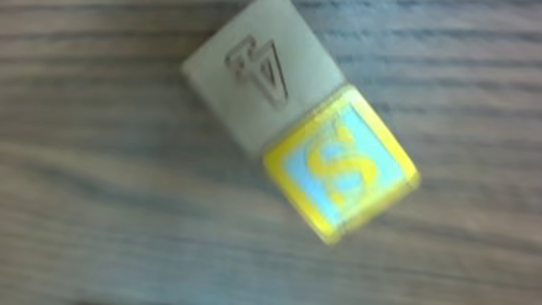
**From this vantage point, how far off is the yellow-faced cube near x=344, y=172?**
0.119 m

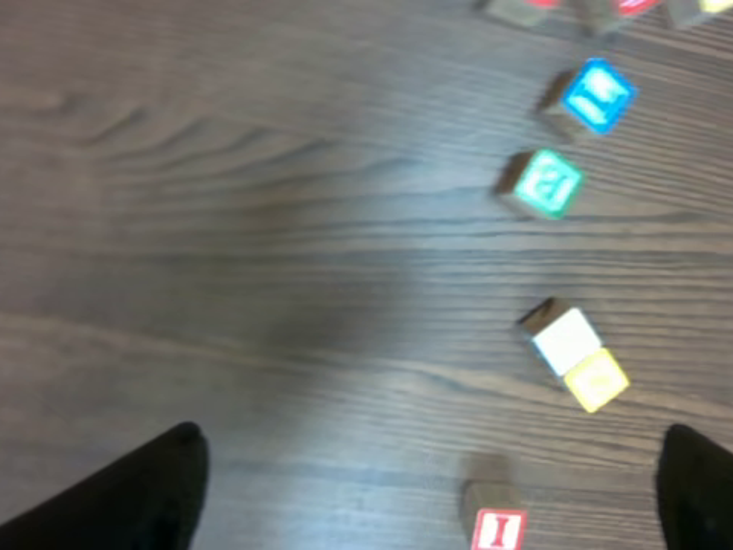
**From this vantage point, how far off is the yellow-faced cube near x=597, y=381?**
0.286 m

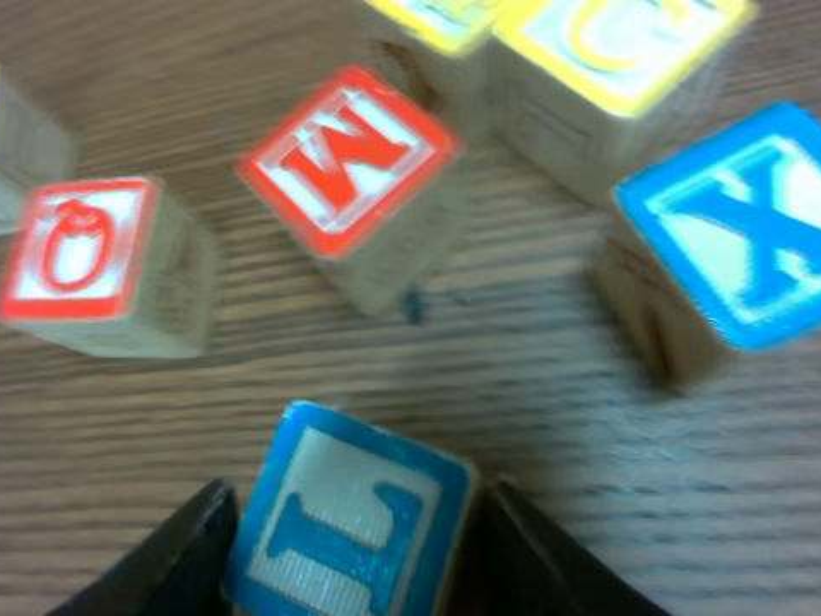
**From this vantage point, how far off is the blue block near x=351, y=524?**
0.078 m

